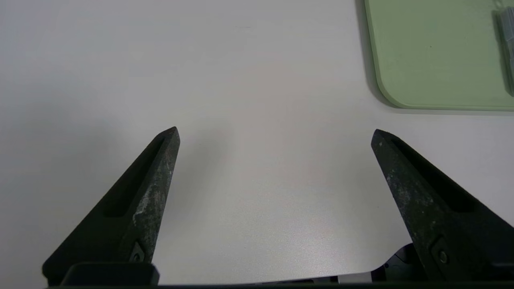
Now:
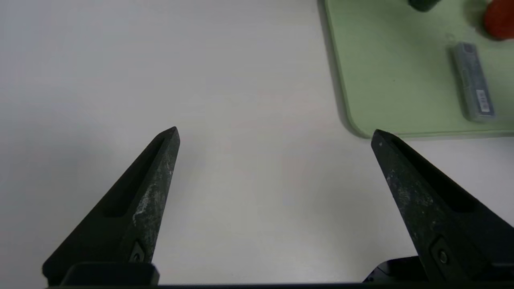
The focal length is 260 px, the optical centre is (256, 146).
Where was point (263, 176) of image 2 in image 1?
[281, 142]
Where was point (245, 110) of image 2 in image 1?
[263, 69]
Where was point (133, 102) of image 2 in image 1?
[138, 53]
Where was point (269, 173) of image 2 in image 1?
[288, 139]
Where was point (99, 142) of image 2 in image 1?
[99, 94]
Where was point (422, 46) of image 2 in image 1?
[464, 10]
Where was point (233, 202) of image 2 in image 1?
[247, 169]
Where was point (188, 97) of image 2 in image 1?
[200, 51]
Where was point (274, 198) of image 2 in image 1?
[292, 167]
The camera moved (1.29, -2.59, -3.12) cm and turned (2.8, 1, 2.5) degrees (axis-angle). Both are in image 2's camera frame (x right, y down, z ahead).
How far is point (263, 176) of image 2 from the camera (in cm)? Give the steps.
Match in image 1: (281, 142)
Lens distortion: small
With the camera's turn undone = (281, 142) rotated by (-2.8, -1, -2.5) degrees = (277, 154)
Parallax in y = 154 - 176 = -22 px
Pixels from centre = 154 - 146 = 8 px
Depth = (focal length × move down - pixels from centre × move ahead) / parallax = (260 × (-2.59) - 8 × (-3.12)) / (-22) = (-673.4 - (-24.96)) / (-22) = -648.44 / (-22) = 29.5 cm
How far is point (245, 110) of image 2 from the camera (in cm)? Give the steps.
Match in image 1: (263, 69)
Lens distortion: small
With the camera's turn undone = (263, 69) rotated by (-2.8, -1, -2.5) degrees = (255, 83)
Parallax in y = 83 - 110 = -27 px
Pixels from centre = 83 - 146 = -63 px
Depth = (focal length × move down - pixels from centre × move ahead) / parallax = (260 × (-2.59) - (-63) × (-3.12)) / (-27) = (-673.4 - 196.56) / (-27) = -869.96 / (-27) = 32.2 cm
